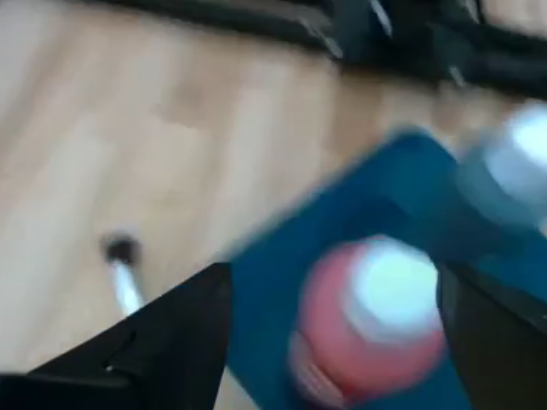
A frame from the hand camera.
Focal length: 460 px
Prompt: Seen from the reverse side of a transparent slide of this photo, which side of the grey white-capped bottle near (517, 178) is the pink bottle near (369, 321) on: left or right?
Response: right

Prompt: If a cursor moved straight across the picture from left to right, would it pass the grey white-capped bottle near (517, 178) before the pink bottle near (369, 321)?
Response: no

